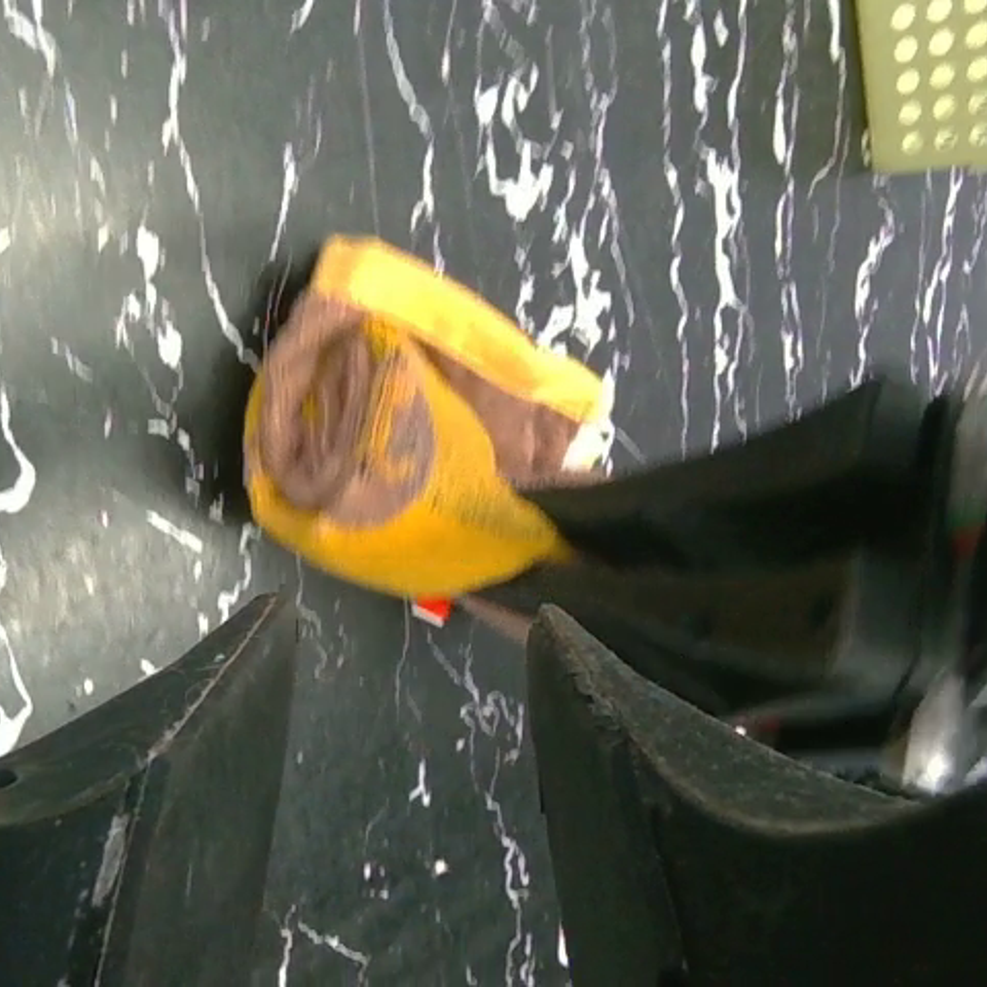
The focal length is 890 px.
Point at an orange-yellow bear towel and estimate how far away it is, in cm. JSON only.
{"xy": [418, 416], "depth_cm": 19.9}
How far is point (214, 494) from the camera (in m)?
0.223
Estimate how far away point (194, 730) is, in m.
0.090
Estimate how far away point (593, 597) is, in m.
0.213
